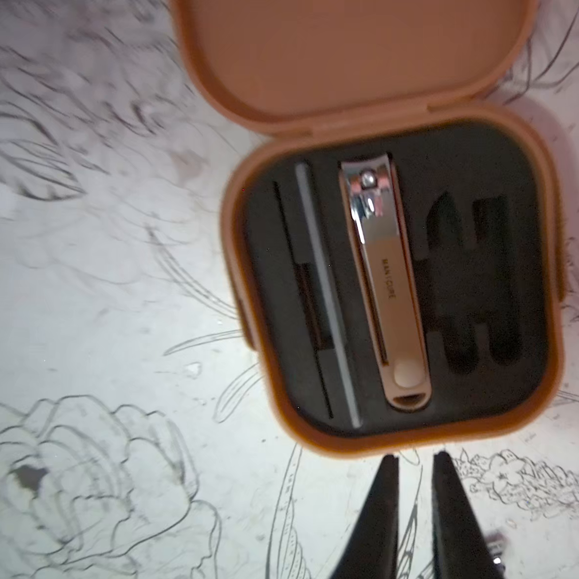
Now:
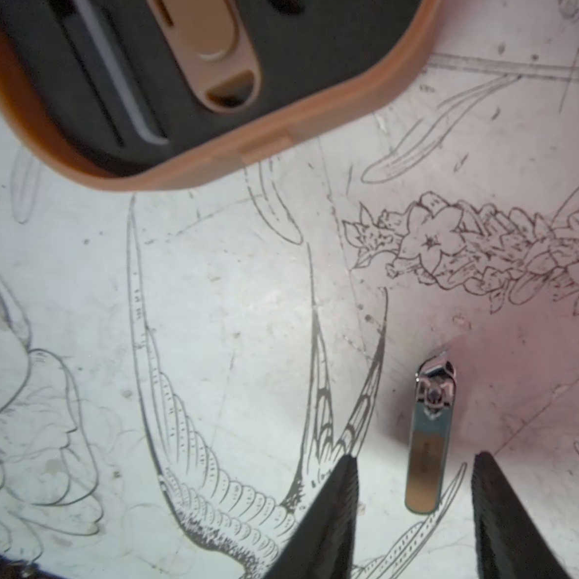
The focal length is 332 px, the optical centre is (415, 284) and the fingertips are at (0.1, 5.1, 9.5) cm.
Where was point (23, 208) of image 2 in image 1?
[223, 413]
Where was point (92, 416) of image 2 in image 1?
[226, 549]
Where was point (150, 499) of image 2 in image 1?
out of view
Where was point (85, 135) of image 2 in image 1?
[308, 408]
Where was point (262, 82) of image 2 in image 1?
[430, 398]
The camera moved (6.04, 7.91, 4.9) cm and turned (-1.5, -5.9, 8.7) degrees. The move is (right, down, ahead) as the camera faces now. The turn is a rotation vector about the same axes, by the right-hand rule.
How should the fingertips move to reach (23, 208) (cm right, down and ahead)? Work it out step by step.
Same point in image 1: (223, 413)
Lens distortion: small
With the camera's turn undone = (223, 413) rotated by (1.5, 5.9, -8.7) degrees = (287, 421)
Parallax in x = 287 - 23 = 264 px
Pixels from centre = 287 - 415 = -128 px
Depth = (focal length × move right - pixels from centre × move ahead) / parallax = (332 × 6.04 - (-128) × 4.9) / 264 = (2005.28 - (-627.2)) / 264 = 2632.48 / 264 = 10.0 cm
Right of the camera ≈ -11.9 cm
Down from the camera ≈ -2.1 cm
Offset = (right, down, depth) - fingertips = (-11.9, -2.1, 10.0) - (0.1, 5.1, 9.5) = (-12.0, -7.2, 0.5) cm
Would closing now pinch that exact spot? no
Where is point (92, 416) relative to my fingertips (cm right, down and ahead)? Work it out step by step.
Same point in image 1: (226, 549)
Lens distortion: small
With the camera's turn undone = (226, 549) rotated by (1.5, 5.9, -8.7) degrees = (310, 545)
Parallax in x = 310 - 92 = 218 px
Pixels from centre = 310 - 415 = -105 px
Depth = (focal length × move right - pixels from centre × move ahead) / parallax = (332 × 6.04 - (-105) × 4.9) / 218 = (2005.28 - (-514.5)) / 218 = 2519.78 / 218 = 11.6 cm
Right of the camera ≈ -11.4 cm
Down from the camera ≈ 4.3 cm
Offset = (right, down, depth) - fingertips = (-11.4, 4.3, 11.6) - (0.1, 5.1, 9.5) = (-11.5, -0.8, 2.1) cm
Would closing now pinch that exact spot? no
